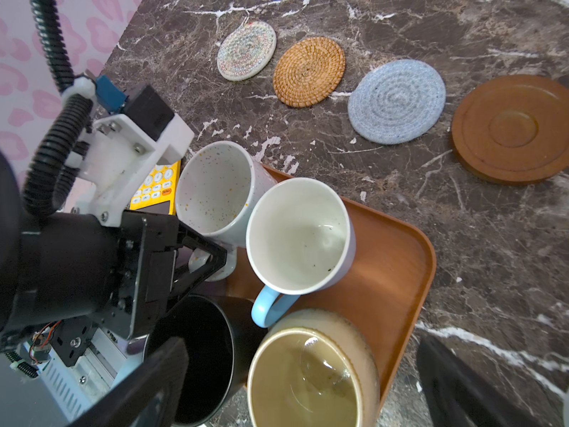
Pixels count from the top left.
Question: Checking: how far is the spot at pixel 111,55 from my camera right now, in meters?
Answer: 0.56 m

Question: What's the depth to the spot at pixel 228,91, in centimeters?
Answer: 39 cm

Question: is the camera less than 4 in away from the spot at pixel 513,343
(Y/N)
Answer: N

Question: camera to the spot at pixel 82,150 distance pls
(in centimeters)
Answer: 15 cm

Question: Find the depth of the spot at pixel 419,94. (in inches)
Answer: 11 in

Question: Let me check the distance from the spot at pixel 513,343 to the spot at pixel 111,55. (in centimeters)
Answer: 81 cm

